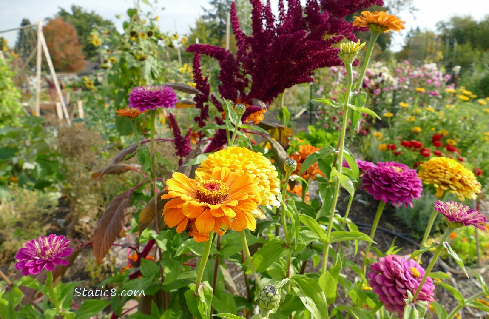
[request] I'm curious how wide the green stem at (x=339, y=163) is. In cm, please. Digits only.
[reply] 0.6
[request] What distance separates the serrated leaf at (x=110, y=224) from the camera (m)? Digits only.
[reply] 0.466
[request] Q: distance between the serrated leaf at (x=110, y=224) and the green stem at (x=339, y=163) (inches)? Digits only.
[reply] 12.9
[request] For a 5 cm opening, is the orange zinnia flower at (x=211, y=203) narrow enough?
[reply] No.
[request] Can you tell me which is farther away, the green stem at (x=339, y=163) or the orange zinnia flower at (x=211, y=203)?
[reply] green stem
